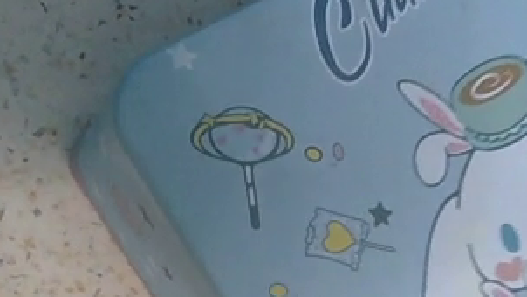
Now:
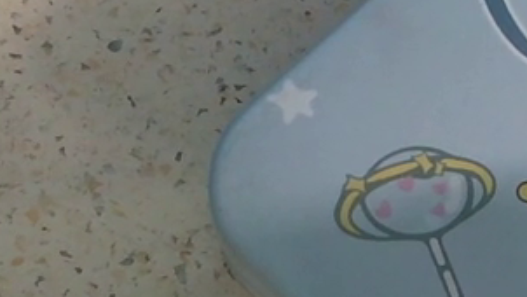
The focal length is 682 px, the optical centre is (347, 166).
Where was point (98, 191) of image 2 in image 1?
[15, 76]
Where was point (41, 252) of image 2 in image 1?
out of view
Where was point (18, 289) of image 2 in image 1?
out of view
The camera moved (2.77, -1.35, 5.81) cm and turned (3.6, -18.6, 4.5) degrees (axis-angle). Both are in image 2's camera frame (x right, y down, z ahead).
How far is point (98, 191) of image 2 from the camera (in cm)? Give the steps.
Same point in image 1: (15, 76)
Lens distortion: small
Corrected for the turn = (15, 76) rotated by (-3.6, 18.6, -4.5) degrees = (256, 141)
Disparity in x = 256 - 98 = 158 px
Pixels from centre = 256 - 347 = -91 px
Depth = (focal length * move right - pixels from centre * move ahead) / disparity = (682 * 2.77 - (-91) * 5.81) / 158 = (1889.14 - (-528.71)) / 158 = 2417.85 / 158 = 15.3 cm
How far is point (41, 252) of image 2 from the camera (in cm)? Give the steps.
Same point in image 1: out of view, so can't triangulate
Depth by eye ~ 15.1 cm
